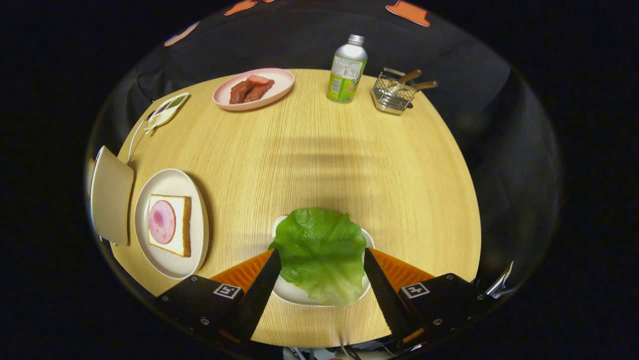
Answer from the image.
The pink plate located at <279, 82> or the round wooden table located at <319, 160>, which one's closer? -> I'd say the round wooden table.
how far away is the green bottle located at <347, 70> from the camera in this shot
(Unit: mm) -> Roughly 225 mm.
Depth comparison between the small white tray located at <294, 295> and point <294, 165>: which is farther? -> Point <294, 165> lies farther out.
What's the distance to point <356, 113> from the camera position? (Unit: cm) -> That's 32 cm.
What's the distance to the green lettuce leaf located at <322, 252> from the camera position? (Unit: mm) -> I'd say 180 mm.
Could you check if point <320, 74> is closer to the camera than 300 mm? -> Nope.
